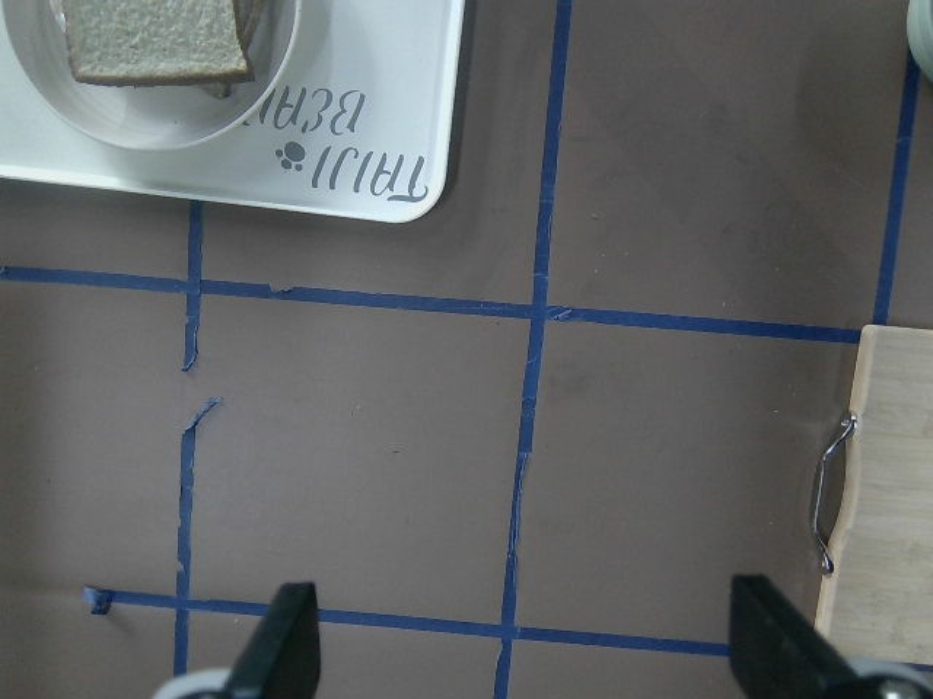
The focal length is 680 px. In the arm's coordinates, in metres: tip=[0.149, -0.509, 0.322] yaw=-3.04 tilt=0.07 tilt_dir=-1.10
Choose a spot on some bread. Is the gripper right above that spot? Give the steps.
Bread: pixel (124, 42)
Where the gripper would land: (499, 408)
Offset right in the image ≈ -0.231 m
Offset up in the image ≈ 0.243 m
Image right, in the arm's axes = (cos(yaw), sin(yaw)) = (cos(-3.04), sin(-3.04)) = (-0.995, -0.101)
Image up, in the arm's axes = (-sin(yaw), cos(yaw)) = (0.101, -0.995)
Move = offset right · image right + offset up · image up = -0.231 · (-0.995, -0.101) + 0.243 · (0.101, -0.995) = (0.254, -0.218) m
Target = tip + move = (0.149, -0.509) + (0.254, -0.218) = (0.403, -0.727) m
Length of the move = √(0.254² + (-0.218)²) = 0.335 m
Lined up (within 0.02 m)? 0.335 ≥ 0.02, so no
